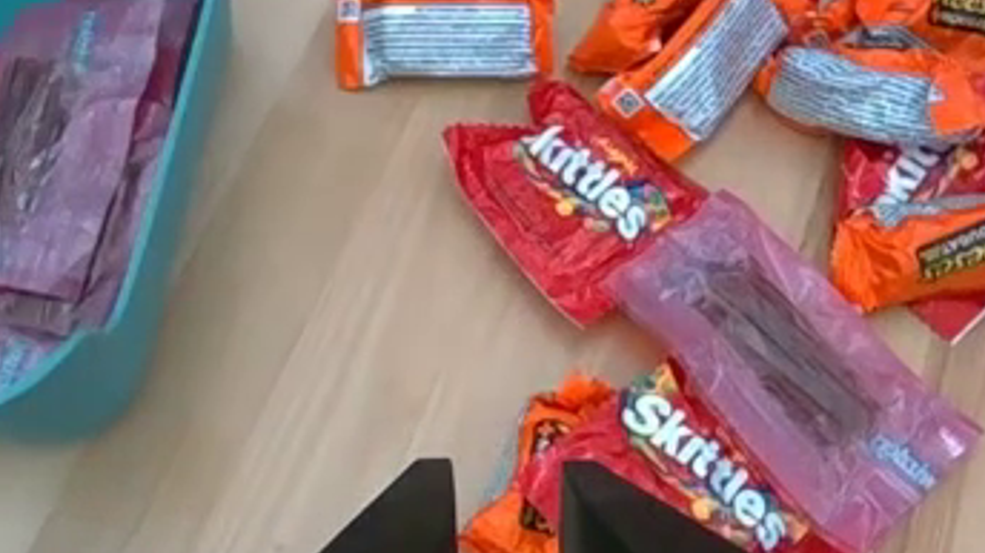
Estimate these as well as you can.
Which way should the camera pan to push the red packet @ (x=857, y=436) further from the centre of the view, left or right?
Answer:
Left
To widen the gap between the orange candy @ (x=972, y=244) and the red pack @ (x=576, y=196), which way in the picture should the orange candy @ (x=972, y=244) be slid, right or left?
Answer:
Right
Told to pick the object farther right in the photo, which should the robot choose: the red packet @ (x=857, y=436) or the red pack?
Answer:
The red packet
